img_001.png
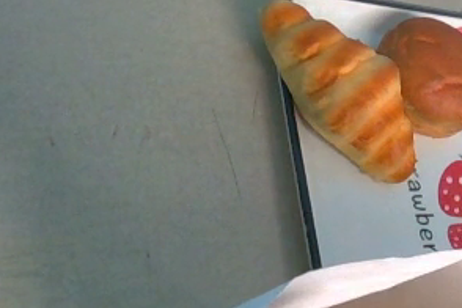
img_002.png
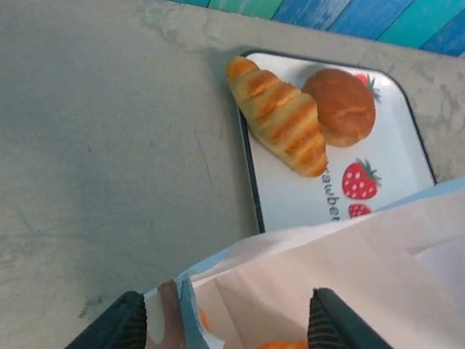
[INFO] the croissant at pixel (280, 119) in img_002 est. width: 6.7 cm.
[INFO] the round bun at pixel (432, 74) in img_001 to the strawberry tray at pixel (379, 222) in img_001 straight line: 11.5 cm.
